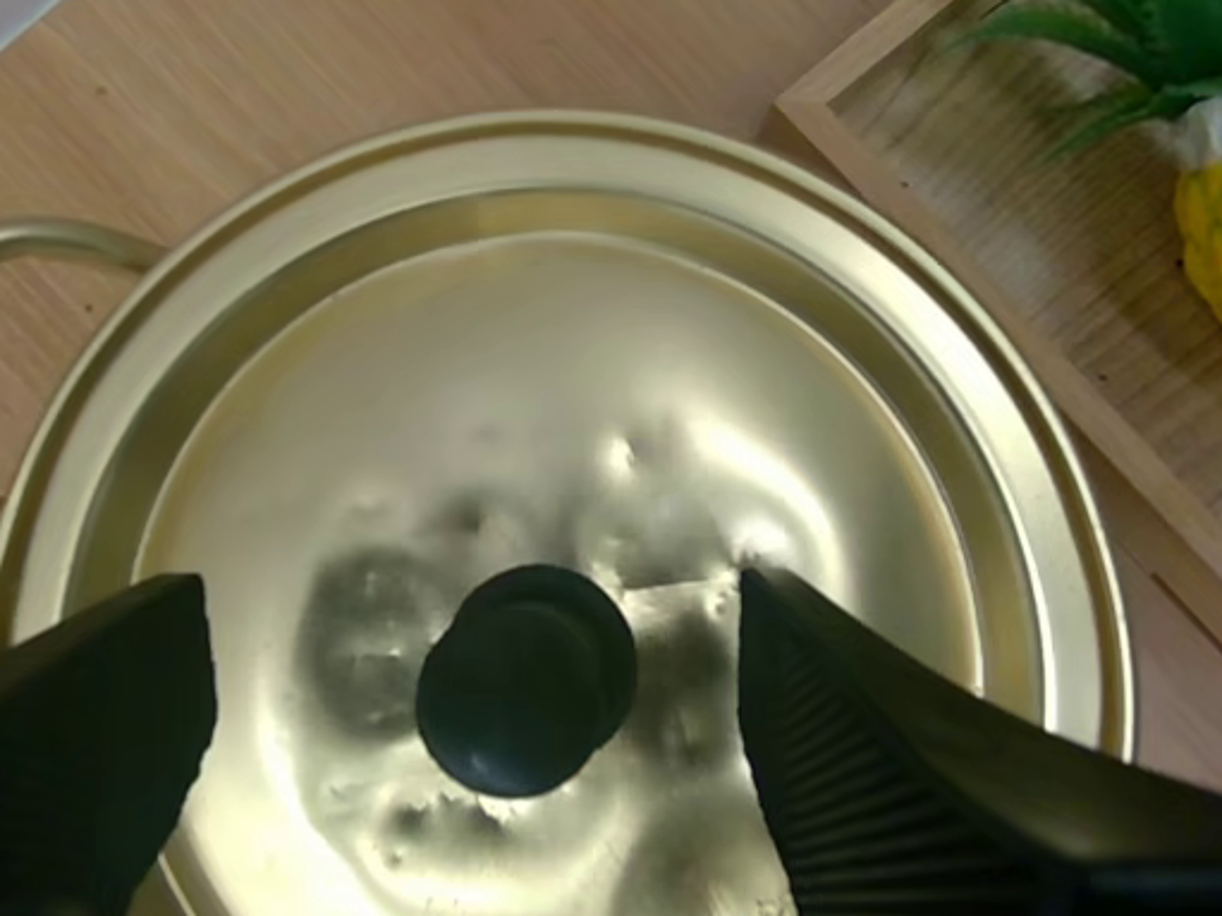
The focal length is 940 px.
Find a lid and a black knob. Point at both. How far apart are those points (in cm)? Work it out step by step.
Lid: pixel (582, 381), depth ≈ 14.7 cm
Black knob: pixel (522, 678), depth ≈ 11.2 cm
Gap across the image ≈ 3.6 cm
Depth gap = 14.7 - 11.2 = 3.5 cm
Distance = √(gap across the image² + depth gap²) = √(3.6² + 3.5²) = 5.0 cm
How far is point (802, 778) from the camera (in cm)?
9.2
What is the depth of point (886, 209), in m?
0.19
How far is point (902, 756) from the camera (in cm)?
6.9
